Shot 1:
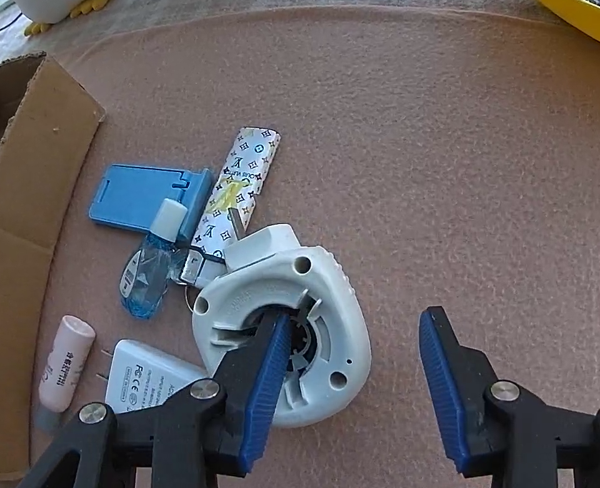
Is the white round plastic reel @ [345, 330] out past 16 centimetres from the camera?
nope
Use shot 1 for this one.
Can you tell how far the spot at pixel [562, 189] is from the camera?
Around 14.5 centimetres.
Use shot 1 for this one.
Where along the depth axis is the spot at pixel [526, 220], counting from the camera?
Approximately 14.7 centimetres.
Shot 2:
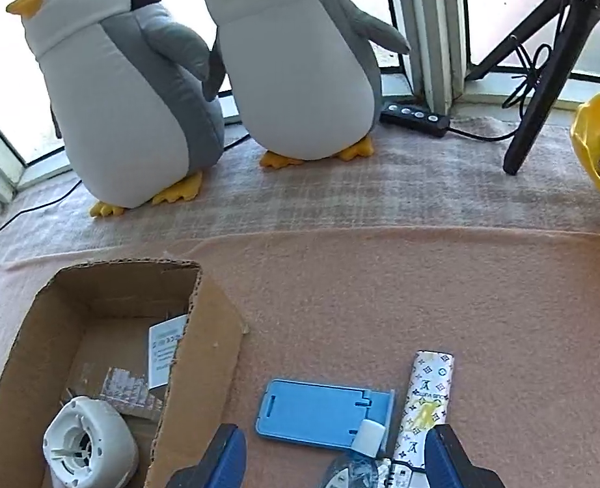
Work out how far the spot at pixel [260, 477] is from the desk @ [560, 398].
Around 17.7 centimetres.
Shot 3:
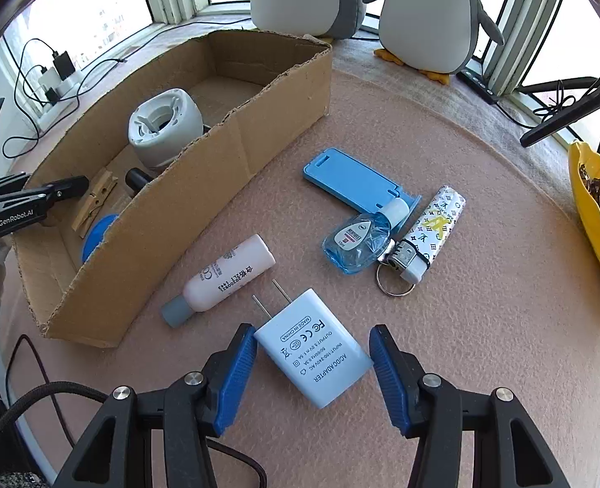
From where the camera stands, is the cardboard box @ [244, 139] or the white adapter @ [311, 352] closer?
The closer one is the white adapter.
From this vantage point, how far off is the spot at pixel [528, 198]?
Roughly 16.9 centimetres.
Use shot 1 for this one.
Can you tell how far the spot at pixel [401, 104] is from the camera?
I'd estimate 17.8 centimetres.
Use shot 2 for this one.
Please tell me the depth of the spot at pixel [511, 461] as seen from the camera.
The camera is 16.4 centimetres from the spot at pixel [511, 461].
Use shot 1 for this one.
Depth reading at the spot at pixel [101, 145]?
Maybe 22.3 centimetres.
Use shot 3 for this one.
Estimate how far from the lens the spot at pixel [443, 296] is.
Approximately 13.9 centimetres.
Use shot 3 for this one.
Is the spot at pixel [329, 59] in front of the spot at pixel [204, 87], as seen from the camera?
yep
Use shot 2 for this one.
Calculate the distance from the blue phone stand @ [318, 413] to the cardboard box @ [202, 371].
I get 6.9 centimetres.
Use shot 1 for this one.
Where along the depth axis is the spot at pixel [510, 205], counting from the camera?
Maybe 15.1 centimetres.
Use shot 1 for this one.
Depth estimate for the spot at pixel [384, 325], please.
Estimated at 15.1 centimetres.
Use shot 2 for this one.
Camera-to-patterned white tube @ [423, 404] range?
Roughly 18.9 centimetres from the viewpoint.
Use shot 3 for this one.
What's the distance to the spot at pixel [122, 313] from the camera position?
The depth is 12.3 centimetres.
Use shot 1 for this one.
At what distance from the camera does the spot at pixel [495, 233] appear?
It's roughly 14.9 centimetres from the lens.
